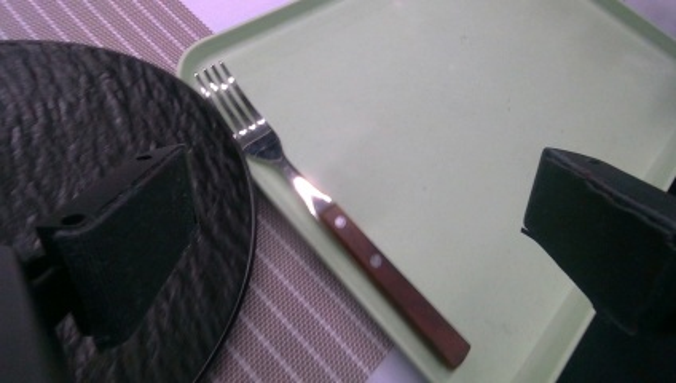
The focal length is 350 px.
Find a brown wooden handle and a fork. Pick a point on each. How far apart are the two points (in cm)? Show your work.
Brown wooden handle: at (447, 342), depth ≈ 16.4 cm
Fork: at (257, 138), depth ≈ 20.0 cm
Offset in the image plane ≈ 14.2 cm
Depth offset = 20.0 - 16.4 = 3.6 cm
Distance = sqrt(offset in the image plane^2 + depth offset^2) = sqrt(14.2^2 + 3.6^2) = 14.6 cm
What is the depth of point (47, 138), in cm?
17.3
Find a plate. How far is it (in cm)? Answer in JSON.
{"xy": [98, 107], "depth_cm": 18.1}
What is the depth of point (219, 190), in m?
0.168
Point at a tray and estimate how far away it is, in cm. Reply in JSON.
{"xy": [416, 94], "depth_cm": 23.9}
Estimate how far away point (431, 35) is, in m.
0.269
